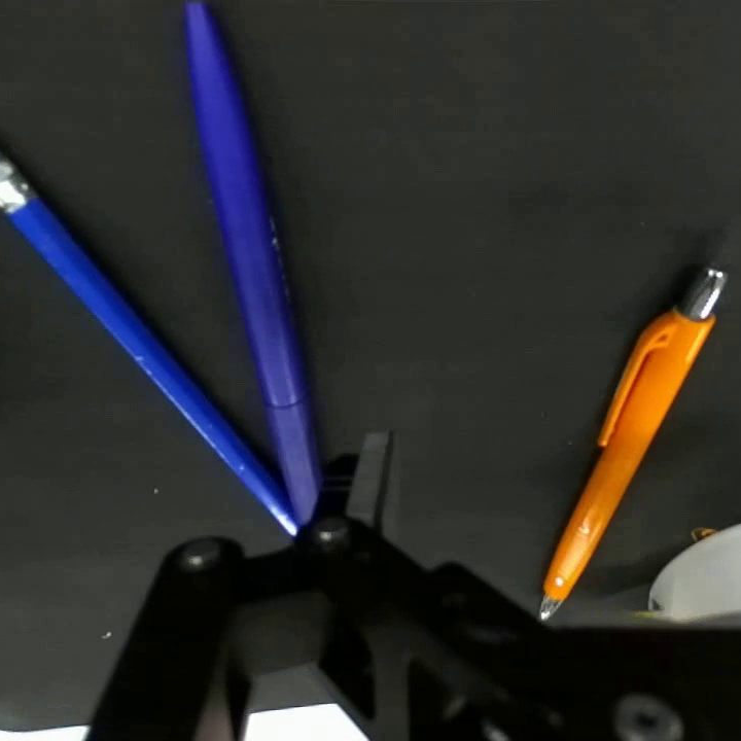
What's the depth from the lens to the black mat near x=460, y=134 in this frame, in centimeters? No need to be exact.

About 15 centimeters.

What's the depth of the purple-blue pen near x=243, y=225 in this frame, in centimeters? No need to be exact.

About 15 centimeters.

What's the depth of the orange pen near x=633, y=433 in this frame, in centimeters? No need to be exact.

About 19 centimeters.

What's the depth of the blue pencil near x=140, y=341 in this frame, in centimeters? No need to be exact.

About 16 centimeters.

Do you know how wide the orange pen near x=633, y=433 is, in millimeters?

My estimate is 14 millimeters.

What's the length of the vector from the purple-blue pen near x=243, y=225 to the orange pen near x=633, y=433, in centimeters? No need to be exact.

About 11 centimeters apart.

